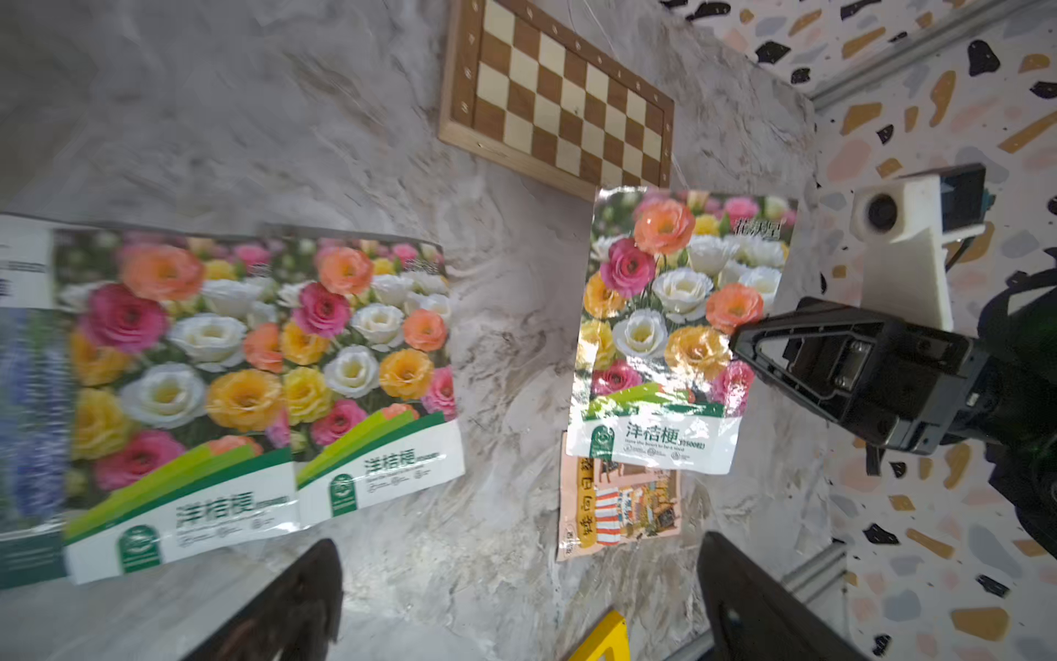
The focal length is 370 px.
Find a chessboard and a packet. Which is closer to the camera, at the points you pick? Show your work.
Chessboard: pixel (545, 106), depth ≈ 30.8 cm
Packet: pixel (688, 253), depth ≈ 21.8 cm
Depths: 21.8 < 30.8
Answer: packet
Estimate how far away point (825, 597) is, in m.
0.642
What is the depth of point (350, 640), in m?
0.253
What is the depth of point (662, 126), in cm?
38.8
